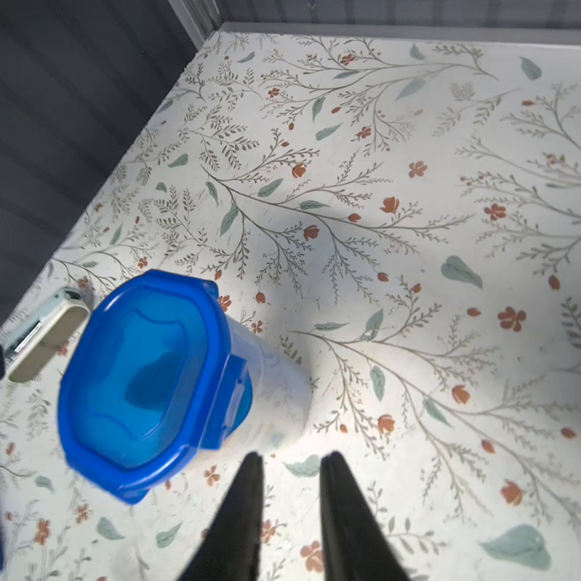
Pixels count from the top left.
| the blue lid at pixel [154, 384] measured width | 8.3 centimetres |
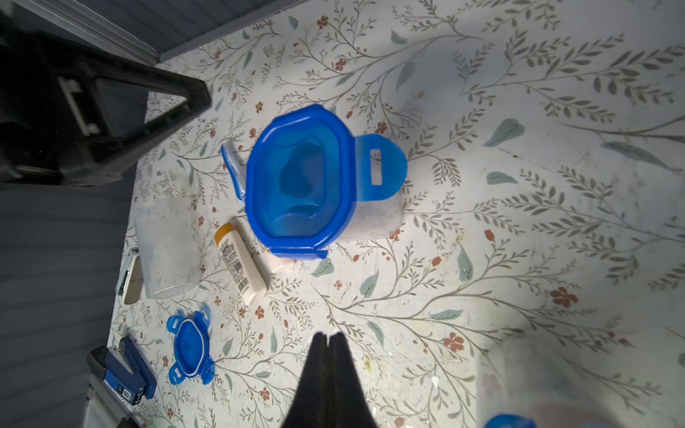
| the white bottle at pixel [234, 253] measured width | 3.7 centimetres |
